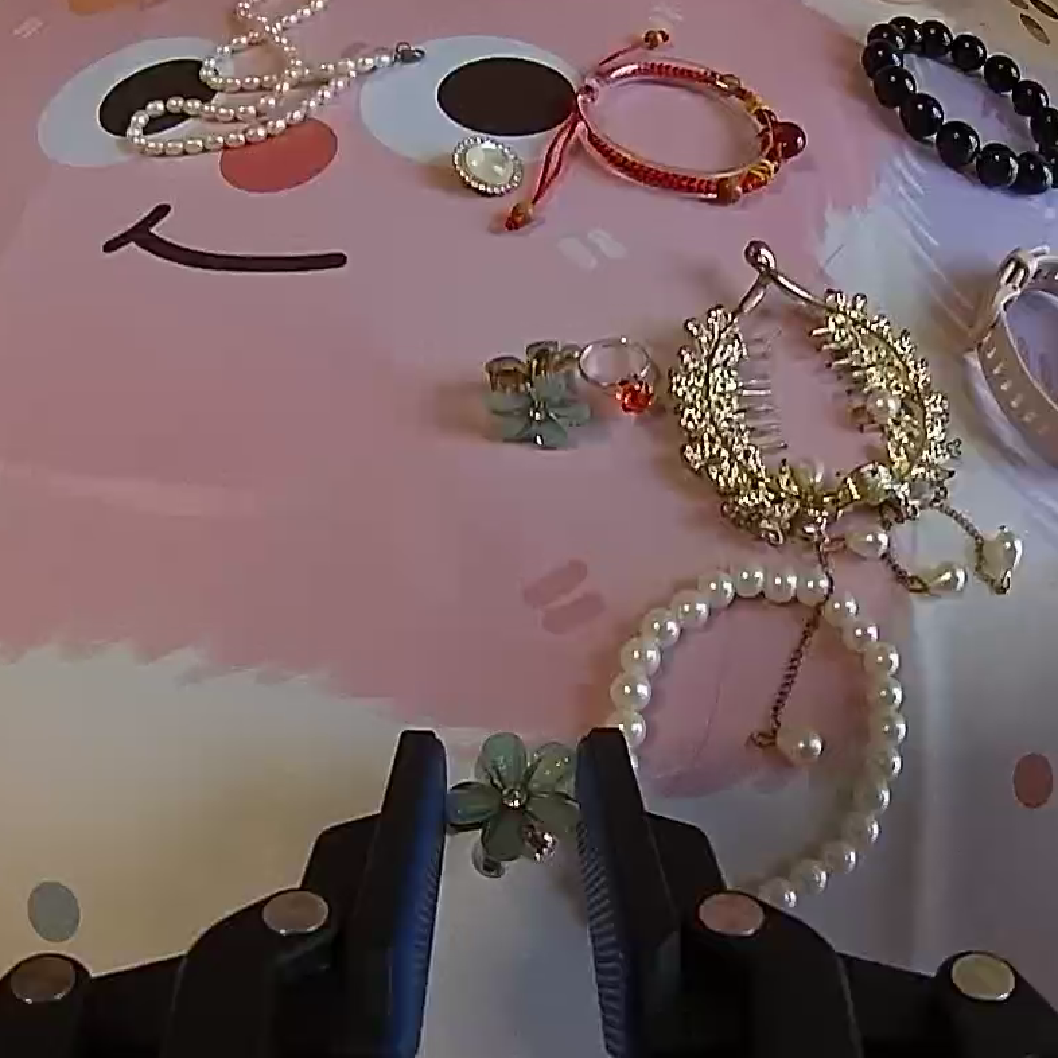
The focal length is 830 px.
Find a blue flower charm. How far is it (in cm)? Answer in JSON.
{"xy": [518, 800], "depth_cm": 15.0}
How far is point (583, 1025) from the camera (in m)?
0.14
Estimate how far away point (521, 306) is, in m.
0.19
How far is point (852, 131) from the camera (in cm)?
22.6
